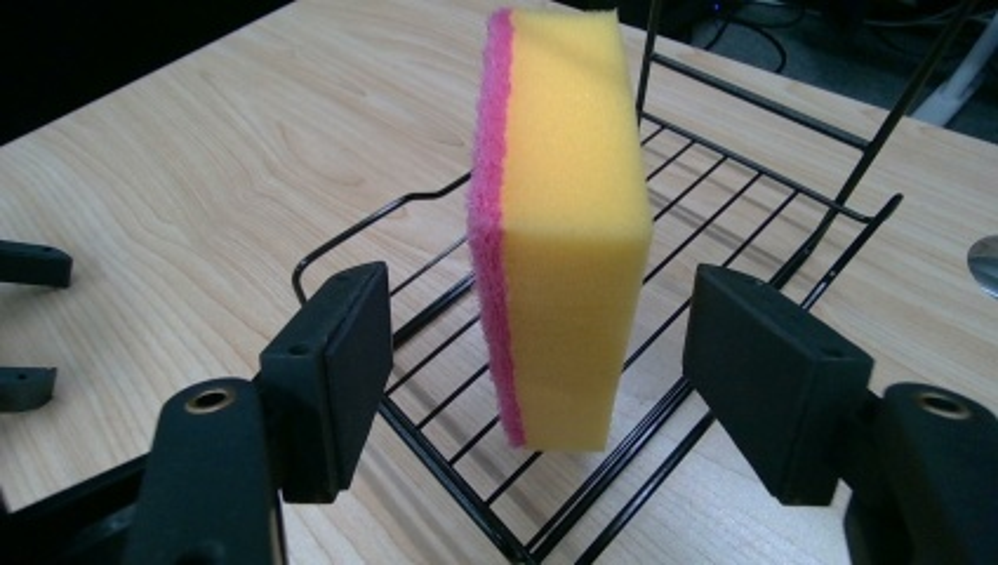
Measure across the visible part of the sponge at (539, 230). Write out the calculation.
Physical span: about 2.8 cm
Opposite edges: (469, 230), (650, 230)
Apparent span = 650 - 469 = 181 px
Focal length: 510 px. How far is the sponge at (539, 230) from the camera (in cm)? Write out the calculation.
Depth = focal length * physical span / apparent span = 510 * 2.8 / 181 = 7.9 cm
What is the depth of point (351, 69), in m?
0.386
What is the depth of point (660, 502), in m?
0.185
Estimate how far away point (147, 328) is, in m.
0.258
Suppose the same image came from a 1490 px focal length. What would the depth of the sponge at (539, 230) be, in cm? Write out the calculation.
Depth = focal length * physical span / apparent span = 1490 * 2.8 / 181 = 23.0 cm
